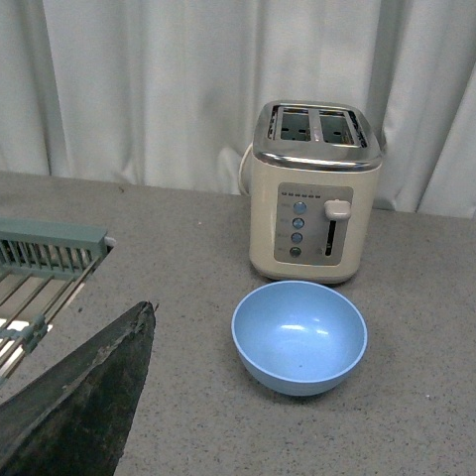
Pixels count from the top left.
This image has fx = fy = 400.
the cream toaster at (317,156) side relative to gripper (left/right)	right
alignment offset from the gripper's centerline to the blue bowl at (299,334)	17 millimeters to the right / 248 millimeters down
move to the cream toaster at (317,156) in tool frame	36 millimeters to the right / 68 millimeters down / 347 millimeters forward
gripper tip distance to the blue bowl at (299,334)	359 millimeters
